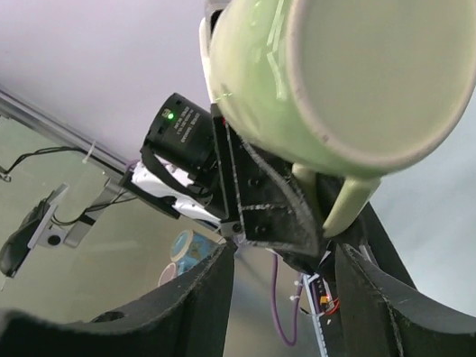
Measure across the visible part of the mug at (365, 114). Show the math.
Physical size ≈ 9.0 cm
Opposite edges: (223, 114), (462, 114)
Apparent size = 462 − 223 = 239 px
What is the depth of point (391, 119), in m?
0.115
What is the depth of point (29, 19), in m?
0.551
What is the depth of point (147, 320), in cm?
7.0
